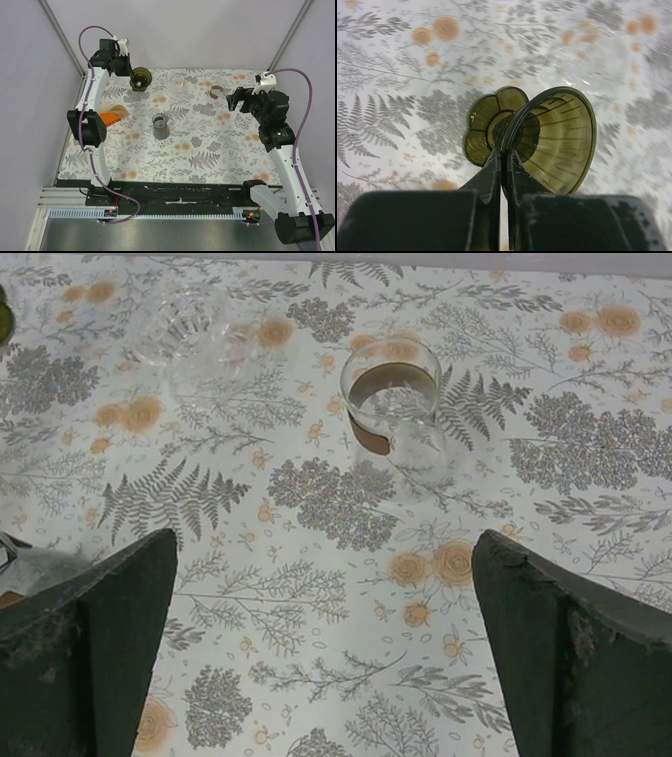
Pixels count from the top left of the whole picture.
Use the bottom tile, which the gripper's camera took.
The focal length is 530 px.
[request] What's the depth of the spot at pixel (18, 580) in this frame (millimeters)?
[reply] Estimated at 392 mm.
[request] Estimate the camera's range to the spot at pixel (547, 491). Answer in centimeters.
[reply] 45.8 cm from the camera.
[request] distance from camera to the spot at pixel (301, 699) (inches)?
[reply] Looks like 16.6 in.
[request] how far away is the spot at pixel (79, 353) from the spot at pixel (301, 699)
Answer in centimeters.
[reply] I'd say 48.2 cm.
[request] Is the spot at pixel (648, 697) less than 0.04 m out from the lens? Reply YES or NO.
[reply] NO
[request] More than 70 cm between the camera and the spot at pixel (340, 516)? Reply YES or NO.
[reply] NO
